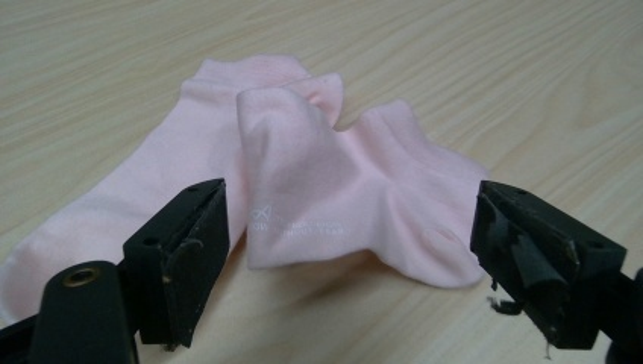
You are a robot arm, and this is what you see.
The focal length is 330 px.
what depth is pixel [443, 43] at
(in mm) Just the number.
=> 223
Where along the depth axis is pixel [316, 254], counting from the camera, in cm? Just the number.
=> 13.7
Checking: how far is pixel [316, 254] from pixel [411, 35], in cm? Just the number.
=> 17.0
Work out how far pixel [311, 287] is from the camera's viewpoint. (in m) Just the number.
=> 0.146
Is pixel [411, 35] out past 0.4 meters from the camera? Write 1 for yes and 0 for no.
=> 0
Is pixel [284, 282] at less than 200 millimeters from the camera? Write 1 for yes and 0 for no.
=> 1
